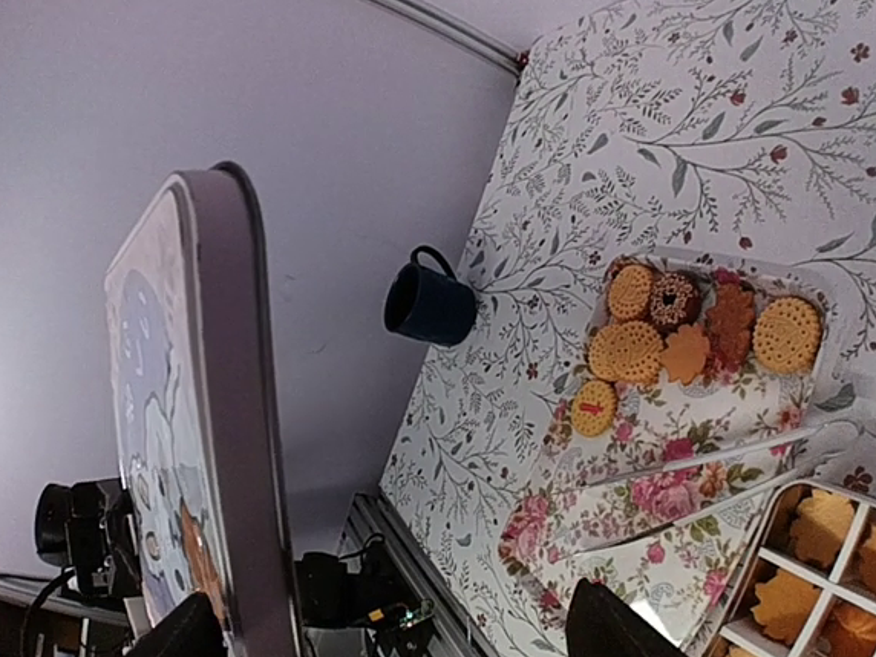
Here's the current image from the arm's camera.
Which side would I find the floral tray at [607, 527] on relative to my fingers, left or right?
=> Confirmed: right.
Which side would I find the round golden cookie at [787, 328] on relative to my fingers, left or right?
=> Confirmed: right.
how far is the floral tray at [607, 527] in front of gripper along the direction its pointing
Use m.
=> 0.206 m in the pointing direction.
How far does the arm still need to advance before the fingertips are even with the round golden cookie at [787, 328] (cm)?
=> Close to 17.4 cm.
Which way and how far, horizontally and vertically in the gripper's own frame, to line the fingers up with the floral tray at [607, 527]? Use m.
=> You'd move 0.165 m right and 0.187 m down.
